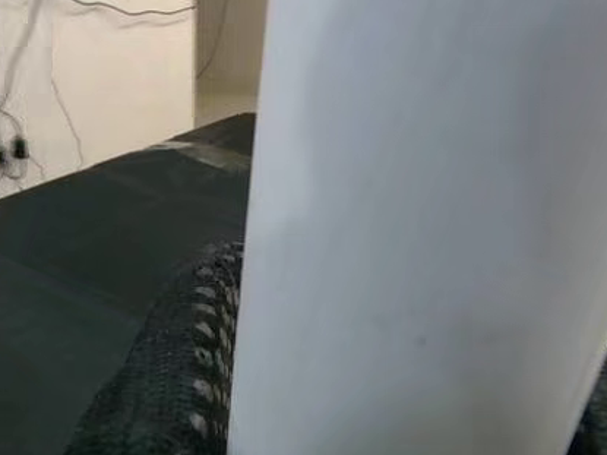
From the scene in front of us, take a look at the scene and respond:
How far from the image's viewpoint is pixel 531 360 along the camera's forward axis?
62mm

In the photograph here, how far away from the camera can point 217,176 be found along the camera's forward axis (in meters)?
0.760

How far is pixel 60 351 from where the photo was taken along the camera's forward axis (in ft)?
1.408

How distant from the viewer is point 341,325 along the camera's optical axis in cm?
6.2

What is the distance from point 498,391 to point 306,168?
30 mm

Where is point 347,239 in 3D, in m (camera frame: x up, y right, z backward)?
(-0.001, 0.004, -0.060)

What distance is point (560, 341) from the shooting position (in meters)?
0.062

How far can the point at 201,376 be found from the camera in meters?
0.064

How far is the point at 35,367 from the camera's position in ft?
1.347

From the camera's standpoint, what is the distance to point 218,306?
7.5 cm

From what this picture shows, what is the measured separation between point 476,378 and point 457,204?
19 millimetres

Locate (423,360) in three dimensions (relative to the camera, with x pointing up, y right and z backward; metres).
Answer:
(-0.014, 0.012, -0.061)

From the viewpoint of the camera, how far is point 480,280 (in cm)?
5.9

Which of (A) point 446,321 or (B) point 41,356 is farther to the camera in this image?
(B) point 41,356

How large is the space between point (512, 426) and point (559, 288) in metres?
0.016

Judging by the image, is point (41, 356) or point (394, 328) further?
point (41, 356)

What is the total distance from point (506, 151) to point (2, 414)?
0.400 m

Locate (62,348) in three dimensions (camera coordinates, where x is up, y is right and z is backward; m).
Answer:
(-0.090, -0.179, -0.432)
